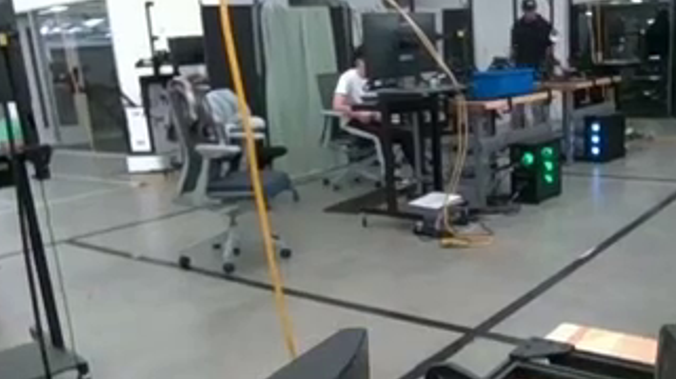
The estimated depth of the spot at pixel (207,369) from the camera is 2.87 meters.
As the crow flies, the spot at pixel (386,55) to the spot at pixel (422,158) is 0.80 meters.
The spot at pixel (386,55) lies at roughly 4.57 meters from the camera.
